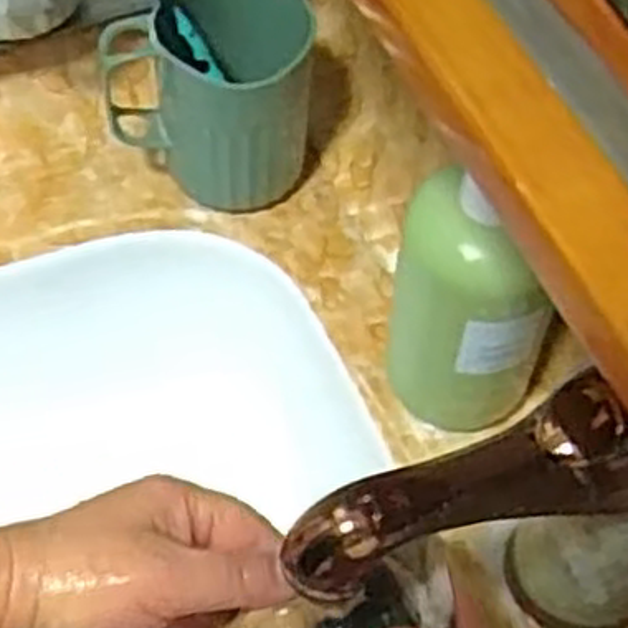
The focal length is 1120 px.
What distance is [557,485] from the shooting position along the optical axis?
38.8cm

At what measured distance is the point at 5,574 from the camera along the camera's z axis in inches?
15.00

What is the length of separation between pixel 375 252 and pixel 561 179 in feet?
1.12

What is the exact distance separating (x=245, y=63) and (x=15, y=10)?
0.13 metres

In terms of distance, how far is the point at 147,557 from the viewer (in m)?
0.39

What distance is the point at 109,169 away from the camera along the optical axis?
0.68 metres

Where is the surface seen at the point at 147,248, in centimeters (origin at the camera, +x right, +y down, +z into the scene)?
(-9.7, -3.8, 64.7)

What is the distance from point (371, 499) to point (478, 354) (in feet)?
0.51

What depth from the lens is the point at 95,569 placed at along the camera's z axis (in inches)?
15.33

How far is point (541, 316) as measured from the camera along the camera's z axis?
0.48 metres

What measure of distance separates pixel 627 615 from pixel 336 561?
0.635ft

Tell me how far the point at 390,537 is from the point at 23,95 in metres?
0.43

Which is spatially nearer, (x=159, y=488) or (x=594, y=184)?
(x=594, y=184)

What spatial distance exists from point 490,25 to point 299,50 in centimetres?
27.0

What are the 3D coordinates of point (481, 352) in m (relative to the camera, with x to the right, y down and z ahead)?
(0.074, 0.018, 0.501)

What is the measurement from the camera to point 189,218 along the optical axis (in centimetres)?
64.8

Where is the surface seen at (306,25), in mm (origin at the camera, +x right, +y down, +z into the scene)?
(-4, -147, 578)

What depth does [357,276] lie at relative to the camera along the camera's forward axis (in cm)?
62.4

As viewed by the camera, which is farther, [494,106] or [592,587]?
[592,587]

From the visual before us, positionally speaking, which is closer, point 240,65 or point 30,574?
point 30,574

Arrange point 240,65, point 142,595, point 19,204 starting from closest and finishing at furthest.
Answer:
1. point 142,595
2. point 240,65
3. point 19,204

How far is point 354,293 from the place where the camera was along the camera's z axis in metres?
0.62

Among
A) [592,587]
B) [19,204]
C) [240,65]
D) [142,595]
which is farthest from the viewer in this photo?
[19,204]
